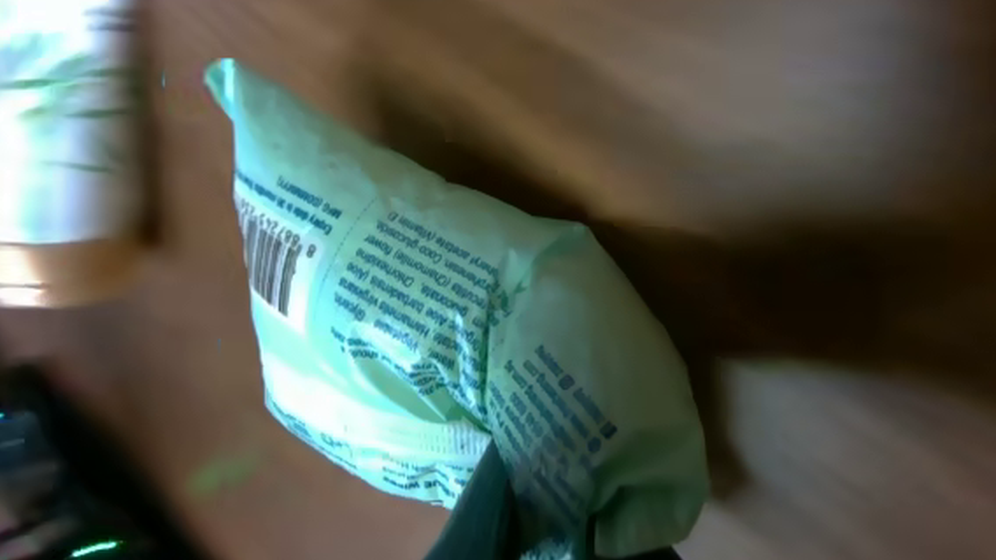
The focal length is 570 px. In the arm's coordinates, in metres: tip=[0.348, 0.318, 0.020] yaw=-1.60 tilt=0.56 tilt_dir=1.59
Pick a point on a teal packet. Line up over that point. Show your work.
Teal packet: at (458, 329)
Where the gripper would land: (619, 387)
Error right in the picture ≈ -0.015 m
Error up in the picture ≈ 0.025 m
Picture right, in the arm's axes = (cos(yaw), sin(yaw)) = (cos(-1.60), sin(-1.60)) = (-0.029, -1.000)
Picture up, in the arm's axes = (-sin(yaw), cos(yaw)) = (1.000, -0.029)
Move = error right × picture right + error up × picture up = -0.015 × (-0.029, -1.000) + 0.025 × (1.000, -0.029) = (0.025, 0.014) m
New position = tip + move = (0.348, 0.318) + (0.025, 0.014) = (0.373, 0.332) m
Length of the move = √(0.025² + 0.014²) = 0.029 m
Already lined up (within 0.02 m)? 0.029 ≥ 0.02, so no
